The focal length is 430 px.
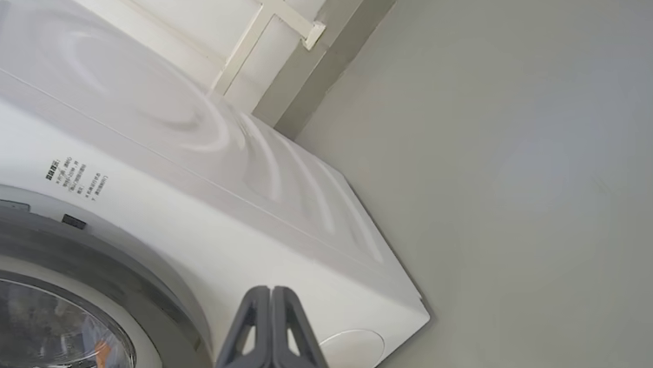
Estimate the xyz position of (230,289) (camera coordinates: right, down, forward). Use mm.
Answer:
(-98, 109, 421)

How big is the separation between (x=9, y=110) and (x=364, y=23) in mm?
827

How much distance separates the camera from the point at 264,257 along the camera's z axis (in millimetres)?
410

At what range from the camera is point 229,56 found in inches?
42.04

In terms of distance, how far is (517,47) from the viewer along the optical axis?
0.661 m

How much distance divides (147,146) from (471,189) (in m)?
0.421

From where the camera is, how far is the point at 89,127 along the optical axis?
33.9 centimetres

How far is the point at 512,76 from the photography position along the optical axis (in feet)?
2.099

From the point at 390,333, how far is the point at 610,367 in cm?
21.4

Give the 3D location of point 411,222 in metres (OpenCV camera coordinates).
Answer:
(0.125, 0.059, 0.657)

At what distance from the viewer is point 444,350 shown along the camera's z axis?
50.6cm

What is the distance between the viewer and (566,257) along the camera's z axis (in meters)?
0.453

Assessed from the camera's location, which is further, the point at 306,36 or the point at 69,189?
the point at 306,36

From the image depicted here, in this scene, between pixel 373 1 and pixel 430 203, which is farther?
pixel 373 1

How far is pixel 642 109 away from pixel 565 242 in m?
0.151

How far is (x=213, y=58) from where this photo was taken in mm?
1059

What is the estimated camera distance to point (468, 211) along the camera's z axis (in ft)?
1.916

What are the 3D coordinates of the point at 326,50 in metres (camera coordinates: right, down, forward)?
(-0.003, -0.299, 1.006)

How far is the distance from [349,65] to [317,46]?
90 millimetres

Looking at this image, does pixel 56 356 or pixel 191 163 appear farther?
pixel 56 356

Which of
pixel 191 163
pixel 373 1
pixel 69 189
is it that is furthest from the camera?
pixel 373 1

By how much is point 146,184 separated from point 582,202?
430mm

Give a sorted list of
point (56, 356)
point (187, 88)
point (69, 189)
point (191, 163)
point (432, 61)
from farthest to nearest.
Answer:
point (432, 61) > point (187, 88) > point (56, 356) > point (191, 163) > point (69, 189)
